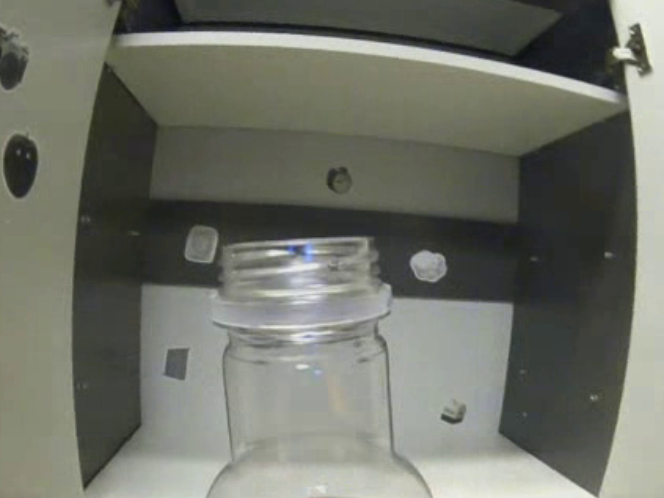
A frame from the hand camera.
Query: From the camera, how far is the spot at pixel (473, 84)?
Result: 17.0 inches
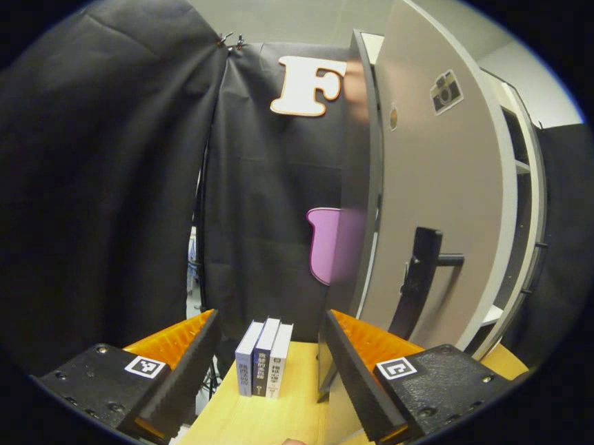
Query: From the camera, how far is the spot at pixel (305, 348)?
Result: 29.1 inches
